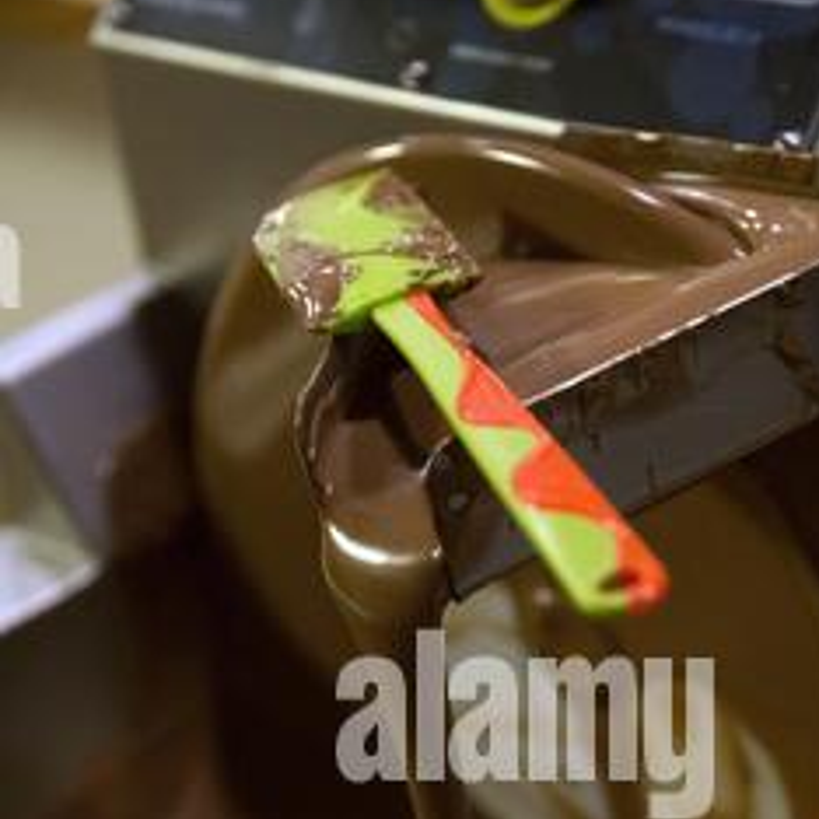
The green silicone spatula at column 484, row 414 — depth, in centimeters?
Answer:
110.3 centimeters.
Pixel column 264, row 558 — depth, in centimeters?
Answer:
159.0 centimeters.
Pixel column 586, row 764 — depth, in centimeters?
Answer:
148.8 centimeters.
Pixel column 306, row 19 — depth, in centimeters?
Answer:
150.5 centimeters.
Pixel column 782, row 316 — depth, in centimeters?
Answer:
119.4 centimeters.
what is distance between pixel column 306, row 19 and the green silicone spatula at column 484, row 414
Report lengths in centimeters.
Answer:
48.7 centimeters.
